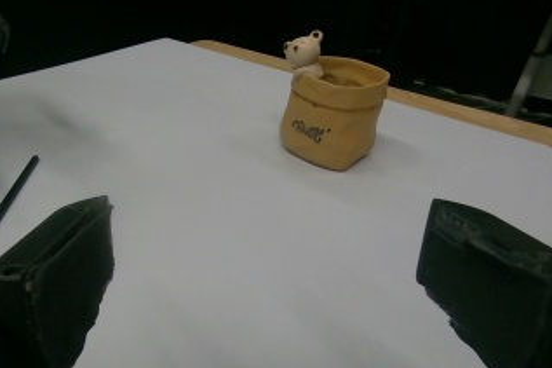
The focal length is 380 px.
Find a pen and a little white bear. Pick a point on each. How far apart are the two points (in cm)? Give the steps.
Pen: at (4, 206), depth ≈ 29.5 cm
Little white bear: at (303, 47), depth ≈ 29.9 cm
Offset in the image plane ≈ 26.7 cm
Depth offset = 29.9 − 29.5 = 0.4 cm
Straight-line distance = √(offset in the image plane² + depth offset²) = √(26.7² + 0.4²) = 26.7 cm
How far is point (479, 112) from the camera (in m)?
0.467
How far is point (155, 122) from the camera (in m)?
0.414
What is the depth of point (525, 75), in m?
1.335
